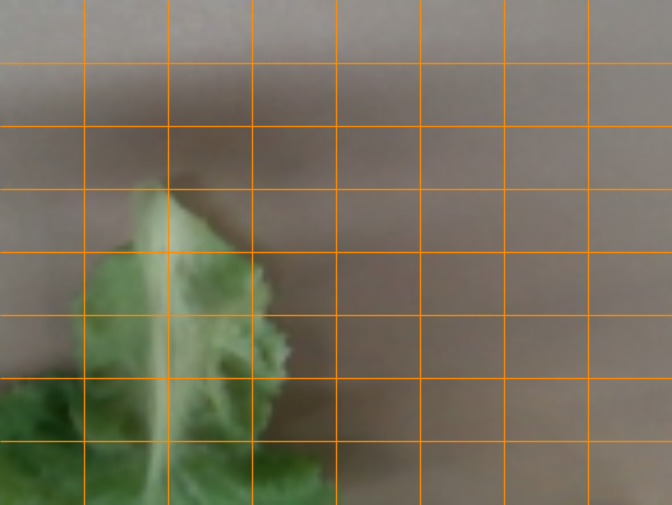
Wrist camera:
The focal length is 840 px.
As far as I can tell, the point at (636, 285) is 26 centimetres from the camera.
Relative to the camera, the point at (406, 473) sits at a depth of 27 centimetres.
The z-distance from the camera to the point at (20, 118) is 22 centimetres.
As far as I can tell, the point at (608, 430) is 27 centimetres from the camera.
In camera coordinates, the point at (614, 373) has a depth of 27 centimetres.
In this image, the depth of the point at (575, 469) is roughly 27 centimetres.
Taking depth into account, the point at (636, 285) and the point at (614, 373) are 3 centimetres apart.
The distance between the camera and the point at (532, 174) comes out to 25 centimetres.
